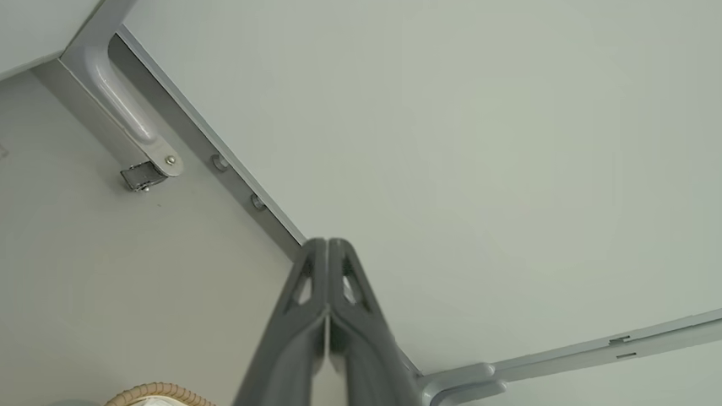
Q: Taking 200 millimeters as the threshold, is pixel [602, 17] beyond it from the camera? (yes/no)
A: Yes
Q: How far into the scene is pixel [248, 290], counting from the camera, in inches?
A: 27.3 inches, roughly.
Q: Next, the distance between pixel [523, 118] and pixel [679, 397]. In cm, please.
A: Around 72.4 centimeters.
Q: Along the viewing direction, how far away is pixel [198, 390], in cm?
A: The depth is 53.4 centimeters.
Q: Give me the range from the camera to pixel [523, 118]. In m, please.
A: 0.591 meters or so.
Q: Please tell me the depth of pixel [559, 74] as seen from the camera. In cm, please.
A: Roughly 55.1 centimeters.
